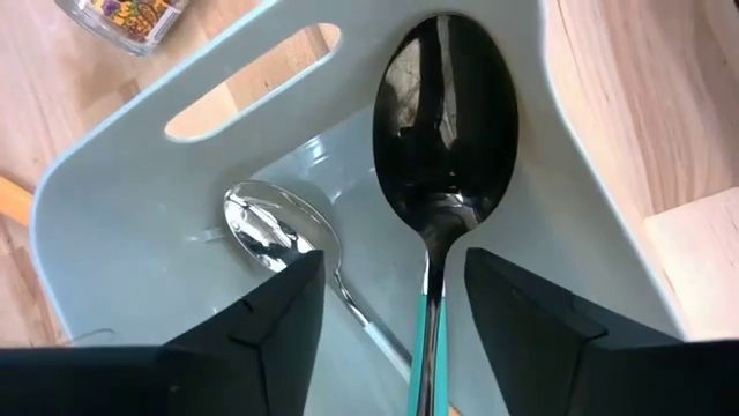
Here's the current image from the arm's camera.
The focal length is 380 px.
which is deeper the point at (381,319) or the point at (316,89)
point at (381,319)
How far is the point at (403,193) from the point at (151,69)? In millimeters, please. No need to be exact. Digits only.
146
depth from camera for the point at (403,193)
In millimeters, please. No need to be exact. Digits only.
121
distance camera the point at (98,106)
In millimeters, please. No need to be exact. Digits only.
191
